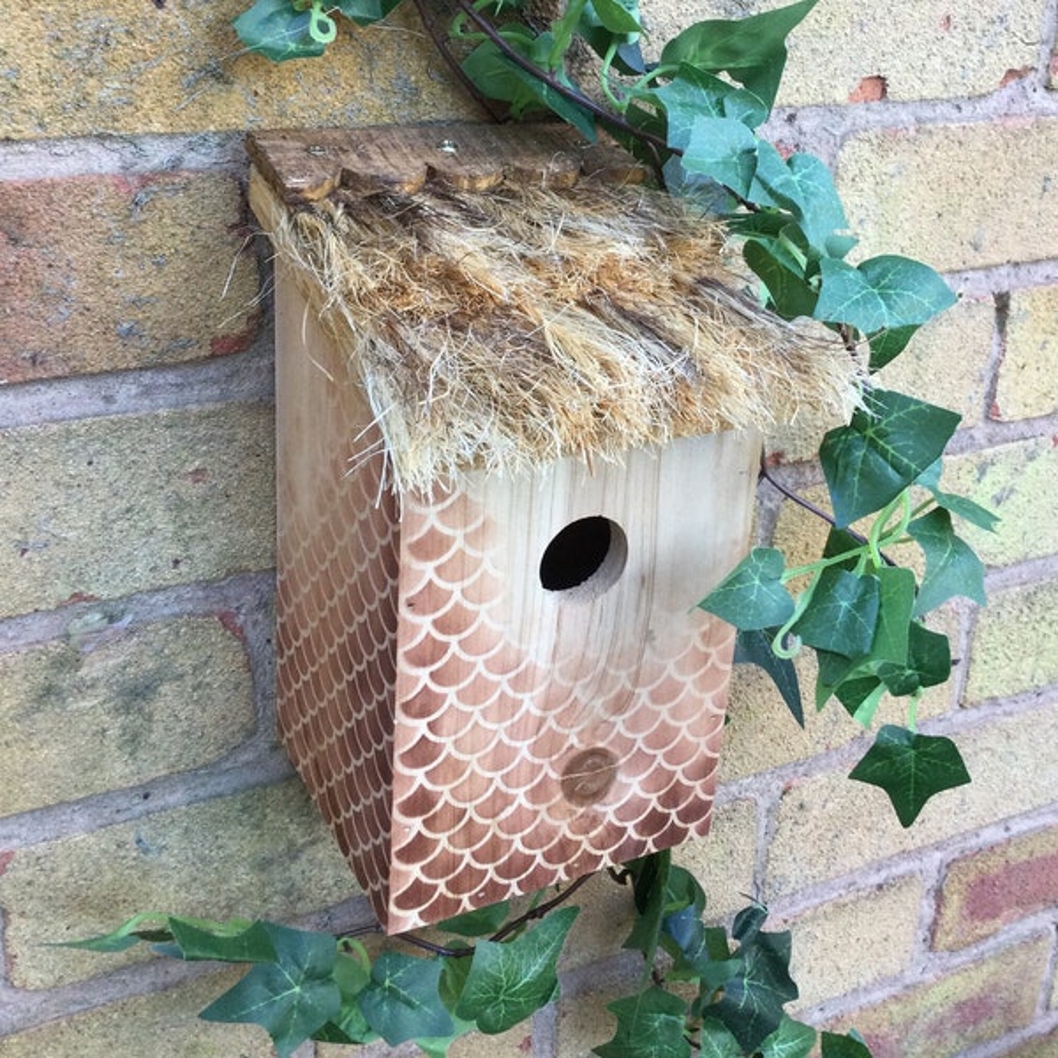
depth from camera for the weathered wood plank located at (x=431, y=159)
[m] 0.700 m
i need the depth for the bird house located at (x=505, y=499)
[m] 0.645 m
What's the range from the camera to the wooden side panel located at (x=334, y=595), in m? 0.710 m
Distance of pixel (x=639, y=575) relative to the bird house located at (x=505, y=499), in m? 0.068 m
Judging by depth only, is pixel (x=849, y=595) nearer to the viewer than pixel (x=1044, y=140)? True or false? true
